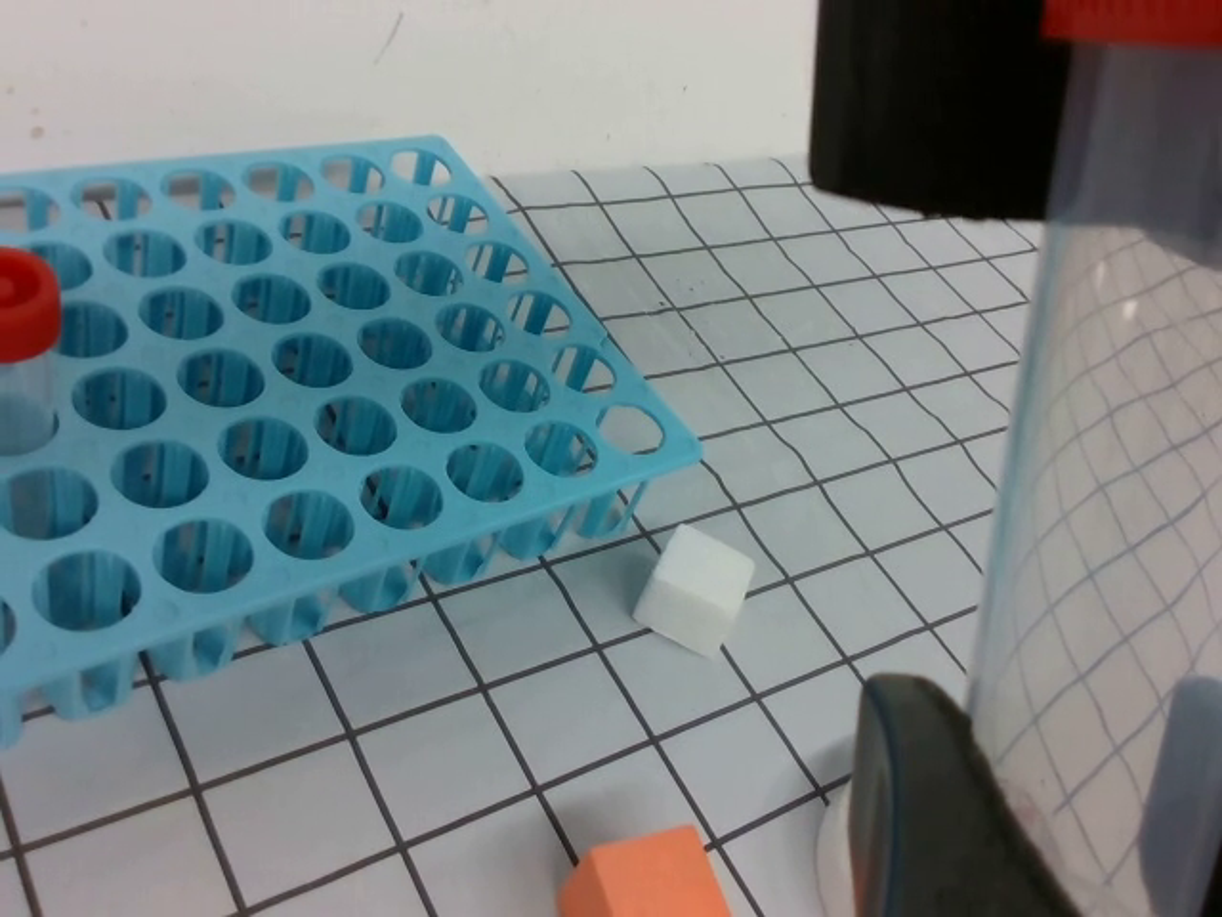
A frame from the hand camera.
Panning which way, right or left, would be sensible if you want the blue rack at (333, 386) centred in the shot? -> left
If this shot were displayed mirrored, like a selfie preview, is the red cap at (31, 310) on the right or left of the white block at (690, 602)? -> right
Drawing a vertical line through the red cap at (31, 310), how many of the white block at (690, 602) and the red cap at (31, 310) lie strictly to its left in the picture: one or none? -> none
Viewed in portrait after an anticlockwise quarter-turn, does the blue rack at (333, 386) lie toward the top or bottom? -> bottom
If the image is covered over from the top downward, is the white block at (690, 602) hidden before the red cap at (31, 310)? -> no
